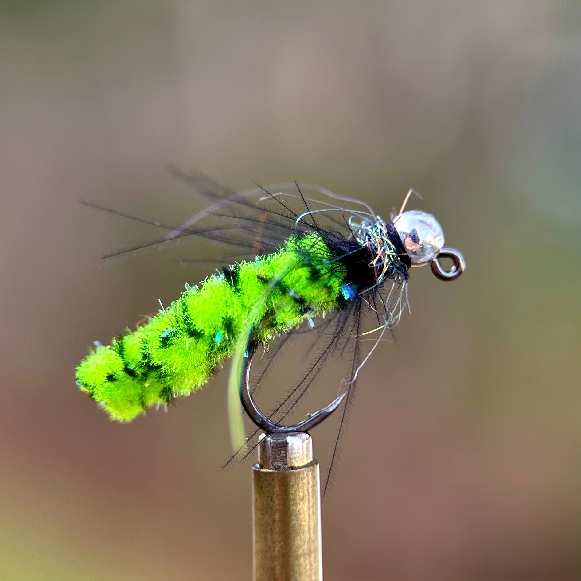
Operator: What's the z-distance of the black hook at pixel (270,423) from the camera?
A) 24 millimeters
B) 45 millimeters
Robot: B)
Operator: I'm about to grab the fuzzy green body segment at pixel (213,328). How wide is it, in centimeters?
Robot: 0.5 centimeters
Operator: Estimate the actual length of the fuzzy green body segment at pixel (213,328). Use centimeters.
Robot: 1.7 centimeters
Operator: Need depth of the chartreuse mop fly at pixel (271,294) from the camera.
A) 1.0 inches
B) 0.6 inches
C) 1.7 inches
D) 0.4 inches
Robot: C)
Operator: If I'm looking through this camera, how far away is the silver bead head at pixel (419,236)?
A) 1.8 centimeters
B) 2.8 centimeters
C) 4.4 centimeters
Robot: C)
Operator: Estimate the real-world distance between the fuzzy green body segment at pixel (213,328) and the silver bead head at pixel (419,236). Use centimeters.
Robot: 1.4 centimeters
